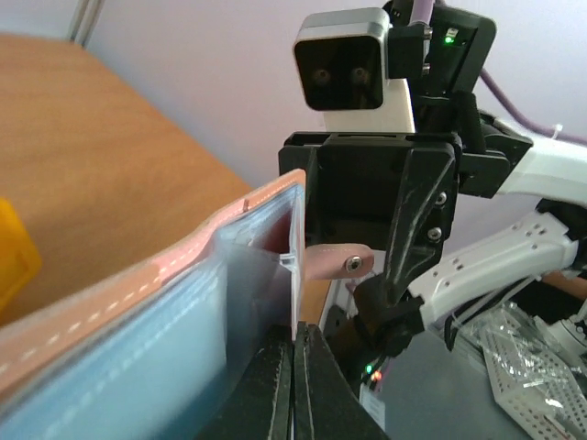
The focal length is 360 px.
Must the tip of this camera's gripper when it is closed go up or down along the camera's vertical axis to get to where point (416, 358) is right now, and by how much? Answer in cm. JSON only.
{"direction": "down", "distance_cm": 21.9}

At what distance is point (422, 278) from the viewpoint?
0.43 meters

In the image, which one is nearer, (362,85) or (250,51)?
(362,85)

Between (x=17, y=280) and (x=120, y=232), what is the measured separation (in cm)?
15.3

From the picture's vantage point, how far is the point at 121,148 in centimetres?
56.3

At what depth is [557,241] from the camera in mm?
403

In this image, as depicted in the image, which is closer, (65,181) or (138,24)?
(65,181)

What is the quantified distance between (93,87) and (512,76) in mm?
732

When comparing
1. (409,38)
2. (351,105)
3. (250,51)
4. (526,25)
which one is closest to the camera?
(409,38)

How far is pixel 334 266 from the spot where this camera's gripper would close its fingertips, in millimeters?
98

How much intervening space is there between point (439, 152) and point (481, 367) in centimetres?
77.2

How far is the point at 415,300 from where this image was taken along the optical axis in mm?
424

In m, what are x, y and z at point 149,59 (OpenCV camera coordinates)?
(-0.292, -0.329, 0.740)

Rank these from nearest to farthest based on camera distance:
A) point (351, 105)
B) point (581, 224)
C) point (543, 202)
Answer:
point (351, 105) < point (581, 224) < point (543, 202)

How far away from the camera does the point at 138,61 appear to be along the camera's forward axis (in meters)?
0.75

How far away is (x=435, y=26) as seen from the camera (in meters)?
0.21

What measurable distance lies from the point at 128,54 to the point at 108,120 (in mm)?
237

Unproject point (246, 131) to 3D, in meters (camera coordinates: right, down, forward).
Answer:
(-0.091, -0.176, 0.737)

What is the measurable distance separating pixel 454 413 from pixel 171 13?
890mm

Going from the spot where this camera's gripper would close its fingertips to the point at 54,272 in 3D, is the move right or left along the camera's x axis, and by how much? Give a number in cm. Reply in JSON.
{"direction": "left", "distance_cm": 23.1}

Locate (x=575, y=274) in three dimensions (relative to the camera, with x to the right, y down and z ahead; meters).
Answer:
(0.335, 0.067, 0.418)

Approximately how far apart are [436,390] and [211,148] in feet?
2.05

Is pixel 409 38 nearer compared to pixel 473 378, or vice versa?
pixel 409 38

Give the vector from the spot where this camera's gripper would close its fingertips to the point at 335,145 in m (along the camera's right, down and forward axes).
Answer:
(0.024, -0.073, 0.100)

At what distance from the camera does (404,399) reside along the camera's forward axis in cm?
53.3

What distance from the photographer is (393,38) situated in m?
0.16

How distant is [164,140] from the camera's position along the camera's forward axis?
66.3 cm
